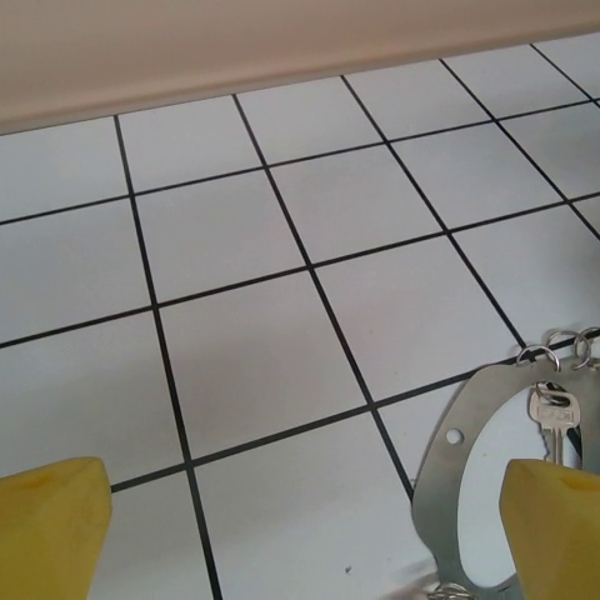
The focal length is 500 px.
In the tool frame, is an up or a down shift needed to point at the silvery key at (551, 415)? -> down
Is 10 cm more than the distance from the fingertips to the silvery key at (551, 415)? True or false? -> false
